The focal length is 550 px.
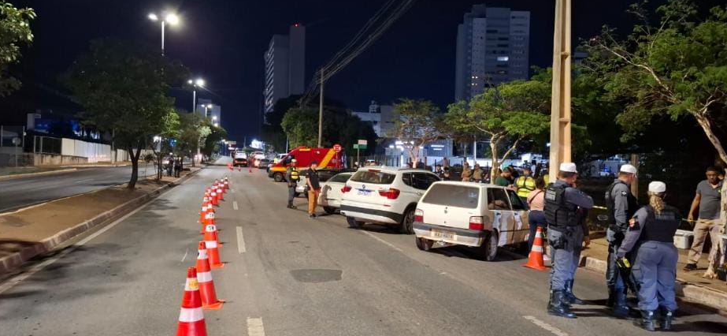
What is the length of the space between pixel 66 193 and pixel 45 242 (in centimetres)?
1392

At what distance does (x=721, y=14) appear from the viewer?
10846 mm

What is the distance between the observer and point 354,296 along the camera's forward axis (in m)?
7.05

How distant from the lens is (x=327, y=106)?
251 ft

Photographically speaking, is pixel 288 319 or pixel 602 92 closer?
pixel 288 319

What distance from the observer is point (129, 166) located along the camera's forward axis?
61.7m

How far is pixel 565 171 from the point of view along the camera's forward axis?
7.00 m

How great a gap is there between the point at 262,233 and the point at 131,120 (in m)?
11.7

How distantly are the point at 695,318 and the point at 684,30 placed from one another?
8.07 m

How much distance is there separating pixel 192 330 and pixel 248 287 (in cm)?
284

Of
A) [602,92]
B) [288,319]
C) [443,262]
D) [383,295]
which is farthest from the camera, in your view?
[602,92]

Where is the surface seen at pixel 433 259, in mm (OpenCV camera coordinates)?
(1280, 1660, 10089)

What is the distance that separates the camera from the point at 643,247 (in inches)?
243

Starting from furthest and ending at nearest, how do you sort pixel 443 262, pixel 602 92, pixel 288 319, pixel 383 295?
1. pixel 602 92
2. pixel 443 262
3. pixel 383 295
4. pixel 288 319

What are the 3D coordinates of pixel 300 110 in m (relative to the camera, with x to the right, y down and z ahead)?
(-7.14, -6.48, 63.11)

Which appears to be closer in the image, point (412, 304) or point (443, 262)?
point (412, 304)

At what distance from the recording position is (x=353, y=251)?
1059cm

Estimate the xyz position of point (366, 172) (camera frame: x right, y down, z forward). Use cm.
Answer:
(8, 11, 1392)

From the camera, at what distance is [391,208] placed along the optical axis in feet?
42.6

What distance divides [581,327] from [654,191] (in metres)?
1.77

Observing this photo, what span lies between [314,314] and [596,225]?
11271mm

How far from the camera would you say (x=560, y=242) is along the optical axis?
656cm

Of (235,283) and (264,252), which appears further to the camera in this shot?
(264,252)
